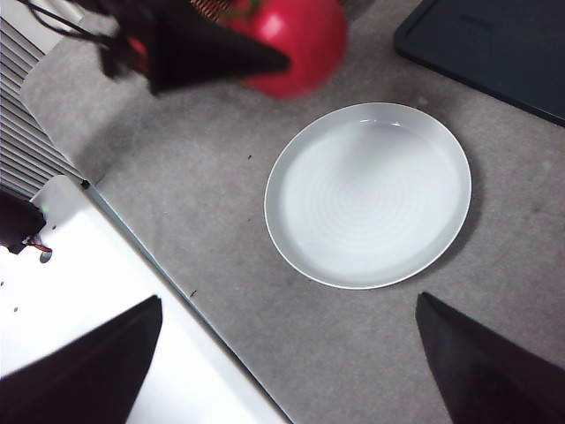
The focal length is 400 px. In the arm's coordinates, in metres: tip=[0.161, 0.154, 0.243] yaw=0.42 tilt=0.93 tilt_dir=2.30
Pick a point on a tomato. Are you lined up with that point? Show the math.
Tomato: pixel (297, 40)
Spot straight below the gripper: (398, 381)
Offset right in the image ~ -0.011 m
Offset up in the image ~ 0.169 m
Image right, in the arm's axes = (cos(yaw), sin(yaw)) = (cos(0.42), sin(0.42)) = (0.913, 0.408)
Image up, in the arm's axes = (-sin(yaw), cos(yaw)) = (-0.408, 0.913)
Move = offset right * image right + offset up * image up = -0.011 * (0.913, 0.408) + 0.169 * (-0.408, 0.913) = (-0.079, 0.150) m
Target = tip + move = (0.161, 0.154) + (-0.079, 0.150) = (0.082, 0.304) m
Distance to move = sqrt((-0.079)**2 + 0.150**2) = 0.170 m
Lined up (within 0.02 m)? 0.170 >= 0.02, so no
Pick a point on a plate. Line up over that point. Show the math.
Plate: pixel (291, 238)
Spot straight below the gripper: (398, 381)
Offset right in the image ~ -0.082 m
Offset up in the image ~ 0.125 m
Image right, in the arm's axes = (cos(yaw), sin(yaw)) = (cos(0.42), sin(0.42)) = (0.913, 0.408)
Image up, in the arm's axes = (-sin(yaw), cos(yaw)) = (-0.408, 0.913)
Move = offset right * image right + offset up * image up = -0.082 * (0.913, 0.408) + 0.125 * (-0.408, 0.913) = (-0.126, 0.081) m
Target = tip + move = (0.161, 0.154) + (-0.126, 0.081) = (0.035, 0.235) m
Distance to move = sqrt((-0.126)**2 + 0.081**2) = 0.150 m
Lined up before the move (within 0.02 m)? 0.150 >= 0.02, so no
